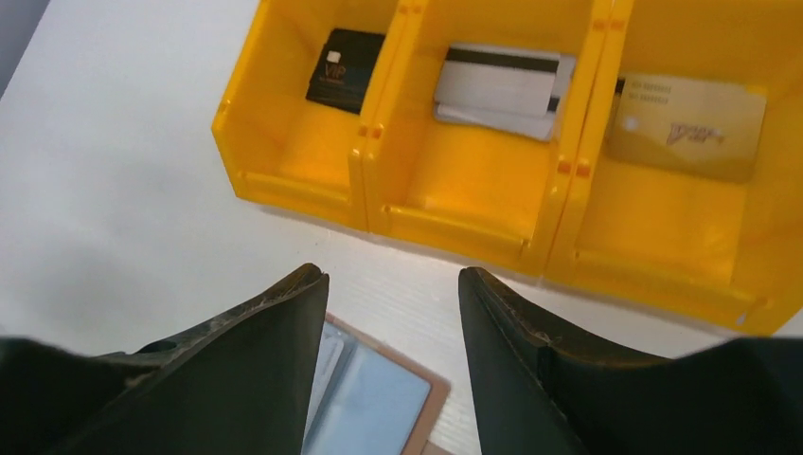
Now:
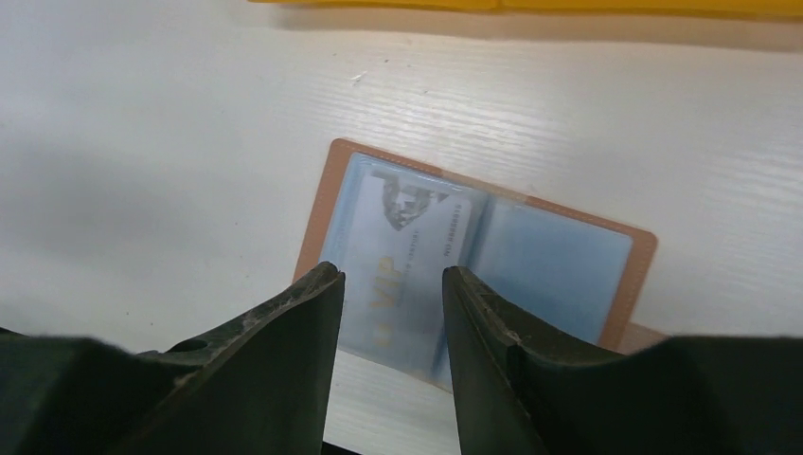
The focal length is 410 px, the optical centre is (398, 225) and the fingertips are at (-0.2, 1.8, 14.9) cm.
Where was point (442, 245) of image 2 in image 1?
[322, 368]
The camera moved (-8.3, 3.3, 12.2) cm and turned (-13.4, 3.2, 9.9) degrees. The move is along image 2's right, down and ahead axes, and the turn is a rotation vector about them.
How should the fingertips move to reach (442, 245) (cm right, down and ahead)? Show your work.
Same point in image 1: (322, 368)
Lens distortion: small
Without the rotation = (322, 368) rotated by (13.4, -3.2, -9.9) degrees = (320, 280)
Parallax in x = 320 - 442 = -122 px
Pixels from centre = 320 - 398 = -78 px
Depth = (focal length · move right - pixels from centre · move ahead) / parallax = (410 · (-8.3) - (-78) · 12.2) / (-122) = (-3403 - (-951.6)) / (-122) = -2451.4 / (-122) = 20.1 cm
Right of the camera = (x - centre x) · depth / focal length = (442 - 398) · 20.1 / 410 = 2.2 cm
Down from the camera = (y - centre y) · depth / focal length = (245 - 225) · 20.1 / 410 = 1.0 cm
From the fingertips = (right, down, depth) - fingertips = (2.2, 1.0, 20.1) - (-0.2, 1.8, 14.9) = (2.4, -0.8, 5.2) cm
Would the fingertips close on that exact spot? no
